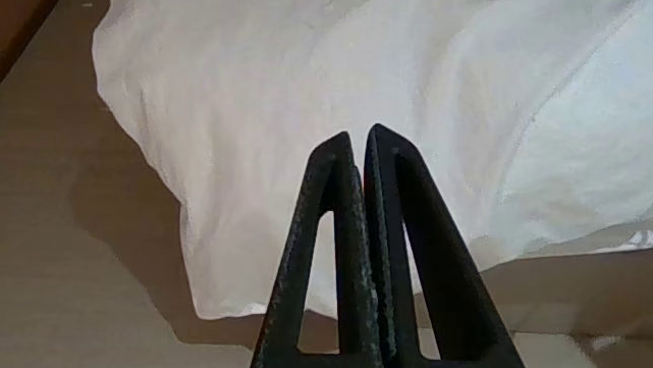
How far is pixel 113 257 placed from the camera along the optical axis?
114.9 cm

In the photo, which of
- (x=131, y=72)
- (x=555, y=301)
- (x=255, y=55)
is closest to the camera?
(x=255, y=55)

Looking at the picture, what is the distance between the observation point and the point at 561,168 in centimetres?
61.1

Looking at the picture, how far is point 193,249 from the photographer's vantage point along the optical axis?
0.772 meters

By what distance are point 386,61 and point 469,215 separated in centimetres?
16.4

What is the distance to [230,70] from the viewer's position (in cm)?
65.2

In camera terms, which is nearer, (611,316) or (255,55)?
(255,55)

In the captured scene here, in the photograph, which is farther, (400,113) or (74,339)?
(74,339)

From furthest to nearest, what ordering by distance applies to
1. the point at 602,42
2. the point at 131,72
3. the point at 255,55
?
the point at 131,72 → the point at 255,55 → the point at 602,42

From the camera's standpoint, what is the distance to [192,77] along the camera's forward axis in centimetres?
66.7

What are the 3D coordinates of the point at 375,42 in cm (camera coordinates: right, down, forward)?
(4.4, -13.1, 61.8)

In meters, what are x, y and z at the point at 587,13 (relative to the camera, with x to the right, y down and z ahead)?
(0.226, -0.148, 0.586)

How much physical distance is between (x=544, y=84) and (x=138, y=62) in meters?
0.405

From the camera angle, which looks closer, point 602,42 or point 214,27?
point 602,42

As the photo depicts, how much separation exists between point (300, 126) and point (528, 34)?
22.2 centimetres

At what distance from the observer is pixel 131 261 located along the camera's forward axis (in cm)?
114.1

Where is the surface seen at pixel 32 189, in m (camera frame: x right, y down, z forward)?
(-0.571, 0.010, 1.265)

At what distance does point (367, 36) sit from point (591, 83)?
201 mm

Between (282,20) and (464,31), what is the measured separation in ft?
0.563

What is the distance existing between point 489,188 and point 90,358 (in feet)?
2.295

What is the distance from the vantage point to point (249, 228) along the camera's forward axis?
27.60 inches

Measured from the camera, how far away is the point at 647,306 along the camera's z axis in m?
0.967

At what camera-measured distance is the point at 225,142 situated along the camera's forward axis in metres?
0.669
